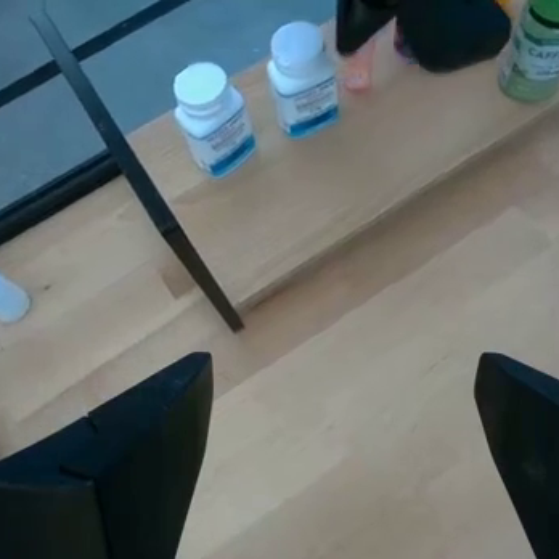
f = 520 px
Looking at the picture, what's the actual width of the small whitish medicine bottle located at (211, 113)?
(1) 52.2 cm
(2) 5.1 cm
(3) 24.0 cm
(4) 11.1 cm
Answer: 2
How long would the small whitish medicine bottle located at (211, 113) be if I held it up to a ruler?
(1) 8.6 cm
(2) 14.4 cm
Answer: 1
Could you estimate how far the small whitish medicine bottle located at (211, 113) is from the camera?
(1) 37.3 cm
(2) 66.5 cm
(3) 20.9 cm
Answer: 1
